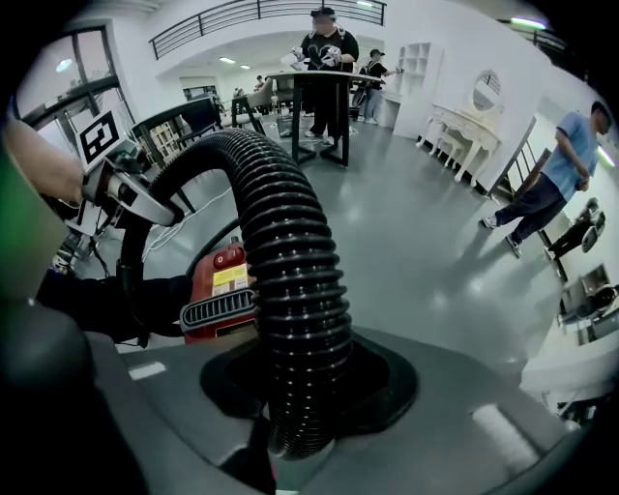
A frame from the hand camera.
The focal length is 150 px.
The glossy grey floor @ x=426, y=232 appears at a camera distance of 81 cm.
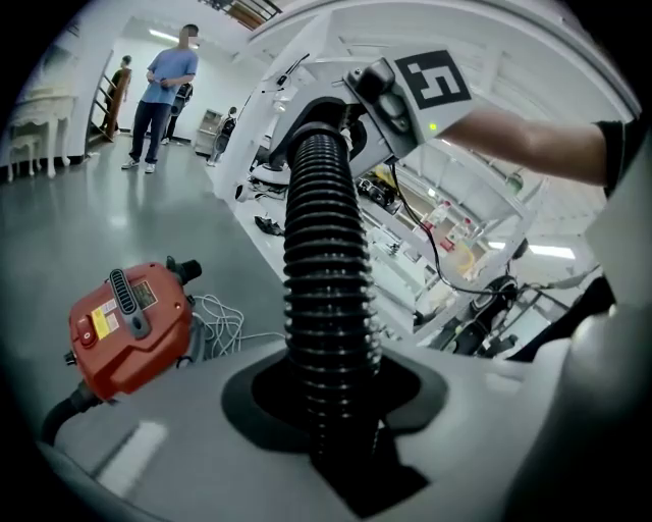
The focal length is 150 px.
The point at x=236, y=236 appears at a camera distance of 111 cm.
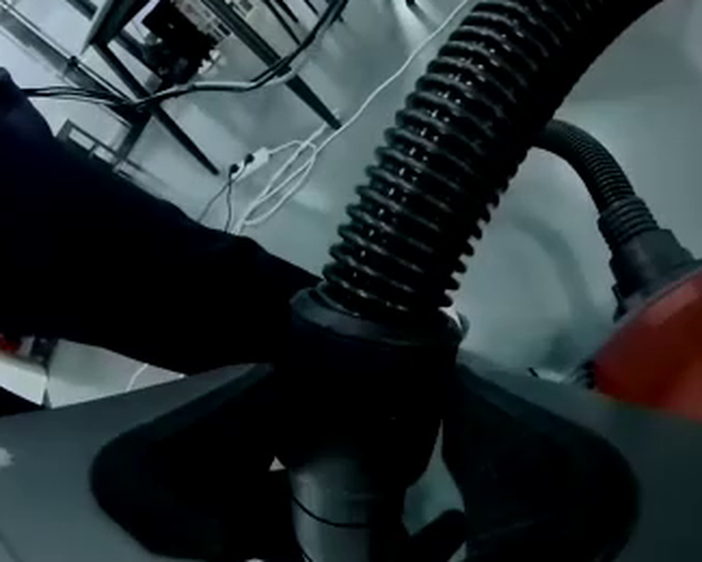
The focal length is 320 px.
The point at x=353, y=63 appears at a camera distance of 105 cm.
